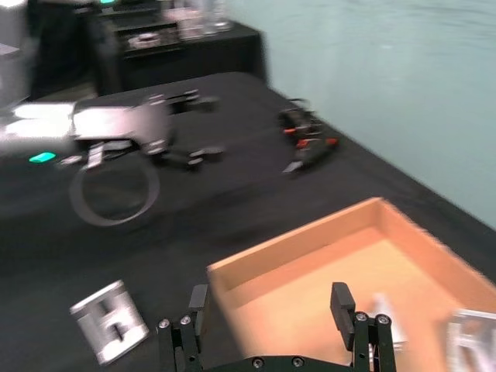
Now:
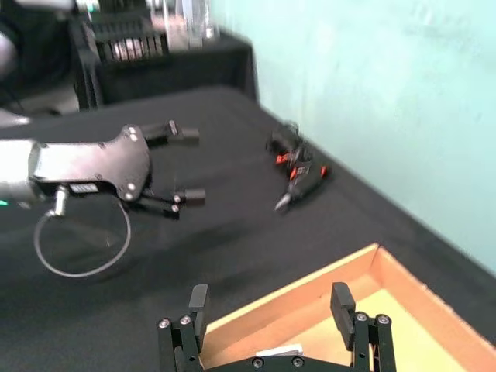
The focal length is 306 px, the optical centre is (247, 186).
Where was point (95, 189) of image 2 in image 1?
[126, 147]
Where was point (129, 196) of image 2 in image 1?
[154, 150]
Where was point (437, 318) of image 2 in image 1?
[432, 256]
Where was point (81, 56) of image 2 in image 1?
[99, 49]
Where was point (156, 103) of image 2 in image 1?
[173, 86]
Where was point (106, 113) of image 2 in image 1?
[127, 94]
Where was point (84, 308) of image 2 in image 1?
[117, 253]
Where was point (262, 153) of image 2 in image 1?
[273, 127]
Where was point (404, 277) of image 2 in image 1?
[403, 223]
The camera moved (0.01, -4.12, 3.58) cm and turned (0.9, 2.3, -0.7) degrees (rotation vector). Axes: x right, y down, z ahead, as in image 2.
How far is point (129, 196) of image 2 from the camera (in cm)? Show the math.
Same point in image 1: (154, 150)
Lens distortion: small
With the camera's turn undone = (154, 150) rotated by (-0.9, -2.3, 0.7) degrees = (141, 153)
Parallax in y = 153 - 196 = -43 px
Pixels from centre = 153 - 186 = -33 px
Depth = (focal length · move down - pixels from centre · move ahead) / parallax = (306 · (-4.12) - (-33) · 3.58) / (-43) = (-1260.72 - (-118.14)) / (-43) = -1142.58 / (-43) = 26.6 cm
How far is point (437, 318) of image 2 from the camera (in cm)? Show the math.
Same point in image 1: (432, 256)
Lens distortion: small
With the camera's turn undone = (432, 256) rotated by (-0.9, -2.3, 0.7) degrees = (415, 262)
Parallax in y = 262 - 318 = -56 px
Pixels from centre = 262 - 186 = 76 px
Depth = (focal length · move down - pixels from centre · move ahead) / parallax = (306 · (-4.12) - 76 · 3.58) / (-56) = (-1260.72 - 272.08) / (-56) = -1532.8 / (-56) = 27.4 cm
